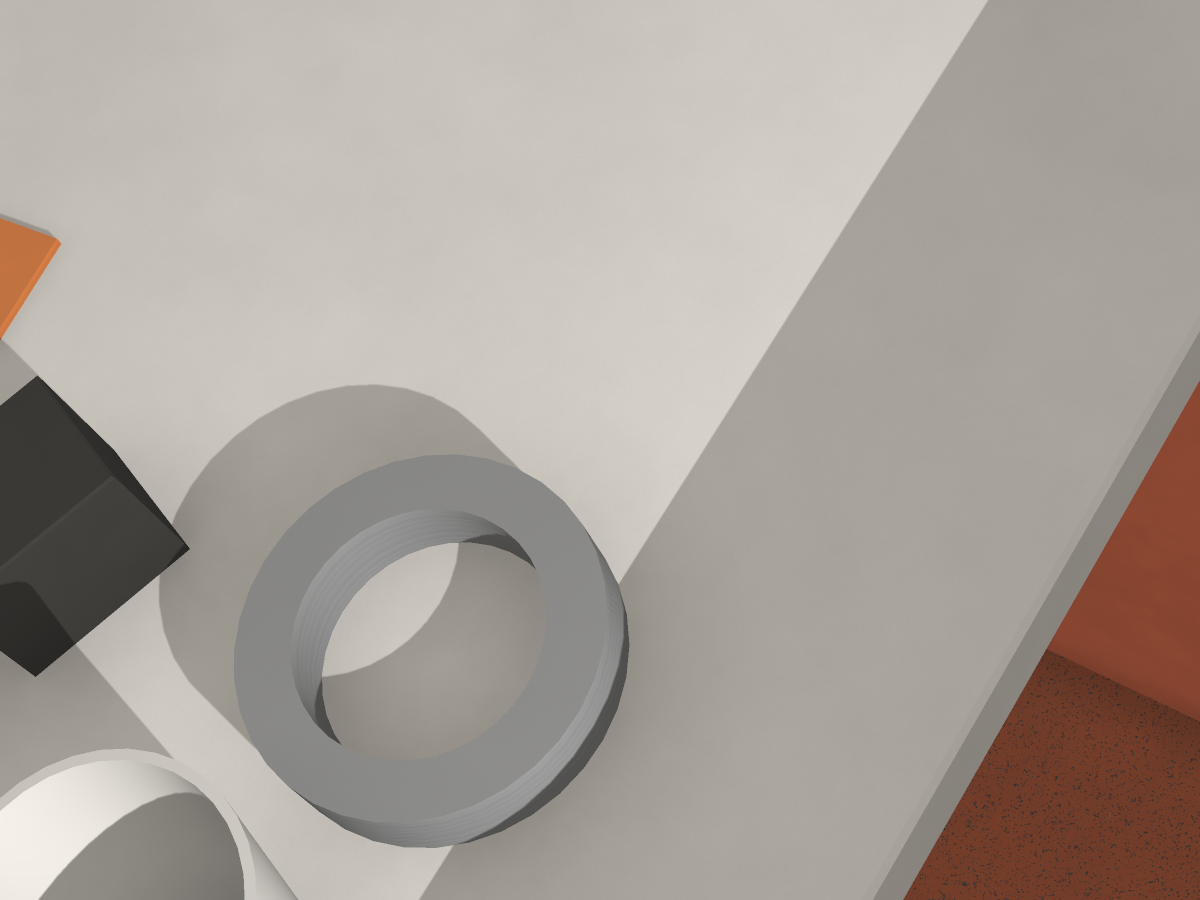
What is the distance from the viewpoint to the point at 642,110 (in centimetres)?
73.4

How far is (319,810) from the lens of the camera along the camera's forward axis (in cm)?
64.5

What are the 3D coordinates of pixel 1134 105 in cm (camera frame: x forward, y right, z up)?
(68.6, 16.0, 10.3)

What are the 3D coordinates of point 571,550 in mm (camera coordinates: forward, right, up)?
(643, -8, -28)

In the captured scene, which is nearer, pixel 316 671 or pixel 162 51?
pixel 316 671

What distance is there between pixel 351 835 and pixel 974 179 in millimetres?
267

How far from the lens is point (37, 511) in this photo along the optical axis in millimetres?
662

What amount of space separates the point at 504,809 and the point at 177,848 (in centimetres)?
8.9

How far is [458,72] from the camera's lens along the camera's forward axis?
0.761 m

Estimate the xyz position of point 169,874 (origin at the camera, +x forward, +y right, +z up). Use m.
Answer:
(0.627, -0.118, -0.116)

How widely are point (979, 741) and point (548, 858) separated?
0.402 feet

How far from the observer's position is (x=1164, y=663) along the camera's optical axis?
1412mm

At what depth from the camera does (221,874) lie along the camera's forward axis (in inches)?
24.77

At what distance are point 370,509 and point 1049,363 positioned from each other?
0.200 meters

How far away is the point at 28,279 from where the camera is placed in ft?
2.515

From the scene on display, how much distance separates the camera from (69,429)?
2.204ft

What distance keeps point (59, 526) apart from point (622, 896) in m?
0.194

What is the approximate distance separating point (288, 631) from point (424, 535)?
50mm

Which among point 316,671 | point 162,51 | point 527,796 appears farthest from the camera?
point 162,51

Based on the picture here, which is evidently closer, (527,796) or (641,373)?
(527,796)

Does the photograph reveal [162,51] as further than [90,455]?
Yes

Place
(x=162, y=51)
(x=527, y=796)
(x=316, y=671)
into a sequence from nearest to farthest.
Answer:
(x=527, y=796) < (x=316, y=671) < (x=162, y=51)

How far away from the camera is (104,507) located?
2.187 feet
